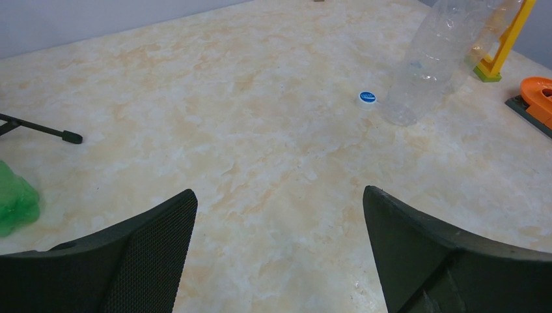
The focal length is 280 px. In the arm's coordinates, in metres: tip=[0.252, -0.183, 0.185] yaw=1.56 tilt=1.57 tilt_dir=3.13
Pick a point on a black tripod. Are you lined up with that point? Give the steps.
Black tripod: pixel (69, 137)
Going straight down, the gripper lands at: (272, 285)
Gap right in the image ≈ -0.265 m
Gap up in the image ≈ 0.168 m
Image right, in the arm's axes = (cos(yaw), sin(yaw)) = (cos(1.56), sin(1.56)) = (0.011, 1.000)
Image up, in the arm's axes = (-sin(yaw), cos(yaw)) = (-1.000, 0.011)
Move = gap right × image right + gap up × image up = -0.265 × (0.011, 1.000) + 0.168 × (-1.000, 0.011) = (-0.171, -0.263) m
New position = tip + move = (0.252, -0.183) + (-0.171, -0.263) = (0.081, -0.446) m
Length of the move = √((-0.171)² + (-0.263)²) = 0.314 m
Lined up (within 0.02 m)? 0.314 ≥ 0.02, so no
